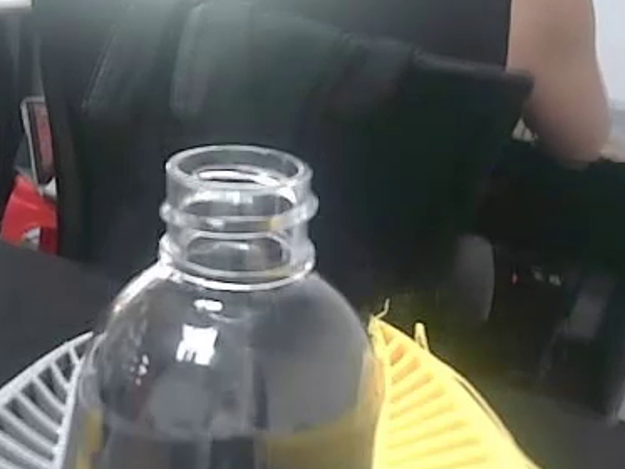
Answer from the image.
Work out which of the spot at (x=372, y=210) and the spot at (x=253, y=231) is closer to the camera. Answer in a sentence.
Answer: The nearer one is the spot at (x=253, y=231).
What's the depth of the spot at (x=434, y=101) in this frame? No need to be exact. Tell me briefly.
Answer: Estimated at 676 mm.
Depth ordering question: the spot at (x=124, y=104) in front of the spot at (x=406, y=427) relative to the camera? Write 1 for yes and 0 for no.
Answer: 0
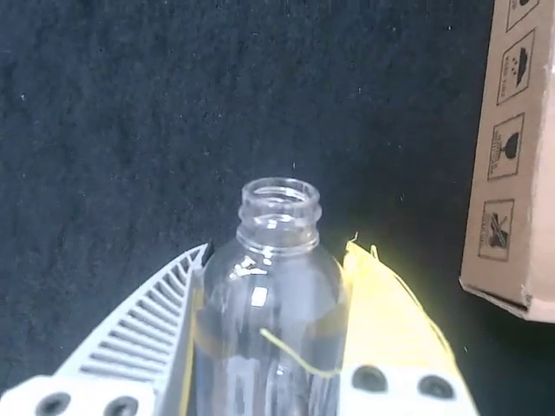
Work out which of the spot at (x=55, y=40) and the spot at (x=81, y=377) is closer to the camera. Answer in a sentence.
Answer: The nearer one is the spot at (x=81, y=377).
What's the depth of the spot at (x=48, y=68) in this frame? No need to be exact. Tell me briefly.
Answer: Estimated at 198 mm.
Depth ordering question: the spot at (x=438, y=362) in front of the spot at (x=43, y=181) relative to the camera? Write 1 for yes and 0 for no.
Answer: 1
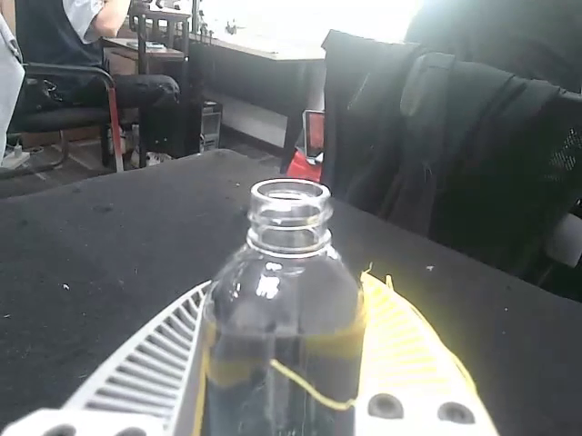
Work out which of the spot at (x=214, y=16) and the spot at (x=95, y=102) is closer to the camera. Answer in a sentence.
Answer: The nearer one is the spot at (x=95, y=102).
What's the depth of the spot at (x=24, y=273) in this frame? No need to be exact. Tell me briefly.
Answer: Estimated at 319 mm.
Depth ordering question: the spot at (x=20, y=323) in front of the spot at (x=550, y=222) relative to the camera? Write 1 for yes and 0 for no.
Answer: 1
